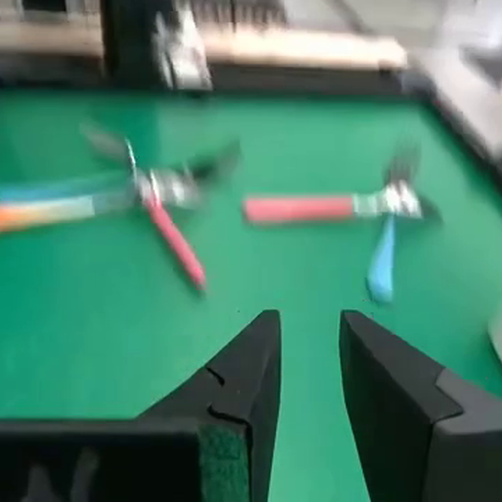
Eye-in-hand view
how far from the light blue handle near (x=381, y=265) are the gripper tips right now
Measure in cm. 30.1 centimeters away.
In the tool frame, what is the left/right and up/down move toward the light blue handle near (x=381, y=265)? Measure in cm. Shift 8.9 centimeters to the right and 9.3 centimeters down.
